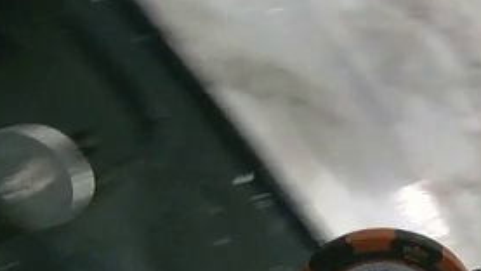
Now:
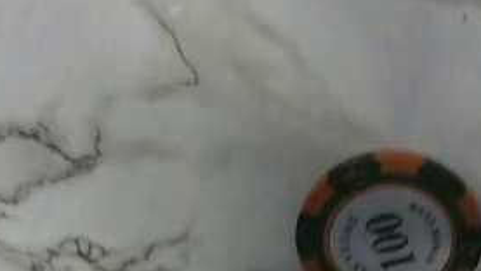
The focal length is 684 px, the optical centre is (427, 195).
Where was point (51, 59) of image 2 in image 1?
out of view
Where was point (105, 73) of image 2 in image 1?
out of view
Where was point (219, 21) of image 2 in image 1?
out of view
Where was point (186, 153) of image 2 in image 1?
out of view
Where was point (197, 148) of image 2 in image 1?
out of view
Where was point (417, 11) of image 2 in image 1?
out of view
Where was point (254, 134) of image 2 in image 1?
out of view
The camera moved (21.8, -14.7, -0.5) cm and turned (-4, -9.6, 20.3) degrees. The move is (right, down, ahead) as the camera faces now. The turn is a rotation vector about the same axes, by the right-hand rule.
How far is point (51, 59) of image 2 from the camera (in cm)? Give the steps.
Match in image 1: out of view, so can't triangulate
Estimated depth ≈ 12.5 cm
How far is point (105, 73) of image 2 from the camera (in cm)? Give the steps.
Match in image 1: out of view, so can't triangulate
Estimated depth ≈ 12.7 cm
